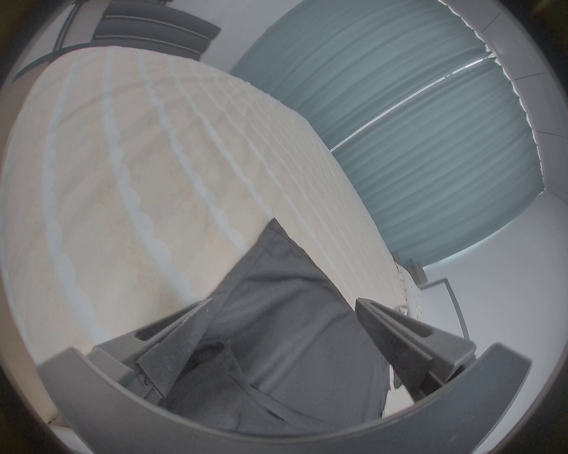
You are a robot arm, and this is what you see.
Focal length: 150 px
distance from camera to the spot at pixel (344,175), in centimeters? About 105.7 centimeters
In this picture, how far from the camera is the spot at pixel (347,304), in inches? About 11.1 inches
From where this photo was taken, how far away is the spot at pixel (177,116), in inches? About 6.9 inches
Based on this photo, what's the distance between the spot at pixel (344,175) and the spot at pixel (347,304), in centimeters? About 99.5 centimeters
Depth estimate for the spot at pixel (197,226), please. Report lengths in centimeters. About 14.5 centimeters
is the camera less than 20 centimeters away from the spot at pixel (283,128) No
